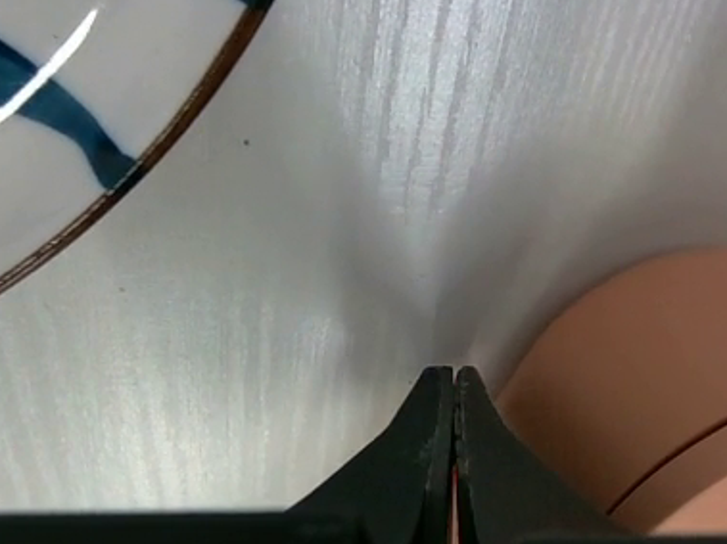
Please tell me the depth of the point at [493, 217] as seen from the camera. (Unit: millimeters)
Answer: 132
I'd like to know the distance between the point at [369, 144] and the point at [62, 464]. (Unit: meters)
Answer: 0.084
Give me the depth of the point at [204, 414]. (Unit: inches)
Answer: 5.7
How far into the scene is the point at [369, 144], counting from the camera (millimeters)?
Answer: 117
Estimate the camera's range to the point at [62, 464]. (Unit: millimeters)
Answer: 144
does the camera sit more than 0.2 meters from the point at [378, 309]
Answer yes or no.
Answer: no
